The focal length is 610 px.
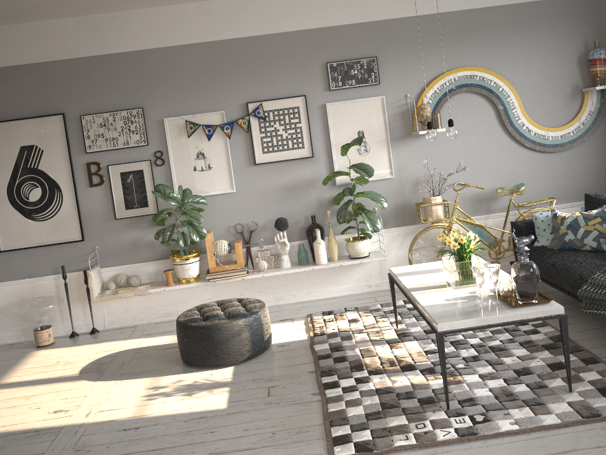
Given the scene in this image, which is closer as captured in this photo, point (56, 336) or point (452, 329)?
point (452, 329)

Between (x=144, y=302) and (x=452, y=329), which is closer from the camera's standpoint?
(x=452, y=329)

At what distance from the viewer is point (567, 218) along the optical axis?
16.4ft

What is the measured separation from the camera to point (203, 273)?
603cm

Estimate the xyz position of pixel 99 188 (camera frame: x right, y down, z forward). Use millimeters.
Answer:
(-1959, -379, 5861)

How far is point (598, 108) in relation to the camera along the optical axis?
5920 mm

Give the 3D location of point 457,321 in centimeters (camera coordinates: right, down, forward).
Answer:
(85, 51, 338)

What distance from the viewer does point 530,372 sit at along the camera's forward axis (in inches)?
149

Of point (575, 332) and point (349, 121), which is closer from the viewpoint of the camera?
point (575, 332)

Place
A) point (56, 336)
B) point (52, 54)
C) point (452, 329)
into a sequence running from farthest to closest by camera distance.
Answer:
1. point (56, 336)
2. point (52, 54)
3. point (452, 329)

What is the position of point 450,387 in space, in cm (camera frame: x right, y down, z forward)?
(88, 95, 373)

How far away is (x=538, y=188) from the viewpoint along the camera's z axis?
6048 millimetres

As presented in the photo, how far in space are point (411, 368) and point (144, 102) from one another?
3.51 metres

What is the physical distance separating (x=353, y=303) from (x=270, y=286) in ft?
2.81

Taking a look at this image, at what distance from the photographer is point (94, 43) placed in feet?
18.5

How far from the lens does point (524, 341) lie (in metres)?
4.29

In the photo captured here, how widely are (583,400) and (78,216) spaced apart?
4.55 metres

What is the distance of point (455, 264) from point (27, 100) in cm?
426

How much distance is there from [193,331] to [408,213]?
252cm

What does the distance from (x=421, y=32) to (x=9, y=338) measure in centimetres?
496

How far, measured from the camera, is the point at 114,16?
5627 millimetres

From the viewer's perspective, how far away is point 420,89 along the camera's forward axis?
5854 mm

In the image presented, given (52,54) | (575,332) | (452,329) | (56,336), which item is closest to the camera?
(452,329)
